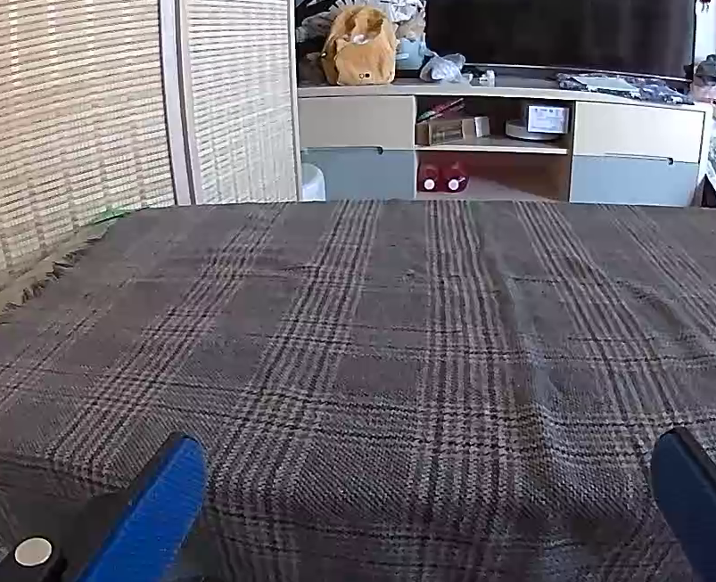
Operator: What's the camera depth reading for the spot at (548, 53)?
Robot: 183.0cm
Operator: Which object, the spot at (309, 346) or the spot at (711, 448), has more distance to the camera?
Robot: The spot at (309, 346)
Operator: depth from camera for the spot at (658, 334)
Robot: 39.4cm
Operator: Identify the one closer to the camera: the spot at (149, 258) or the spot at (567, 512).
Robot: The spot at (567, 512)
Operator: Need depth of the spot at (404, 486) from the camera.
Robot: 28.2cm
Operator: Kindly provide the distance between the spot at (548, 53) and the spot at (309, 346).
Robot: 184.3cm
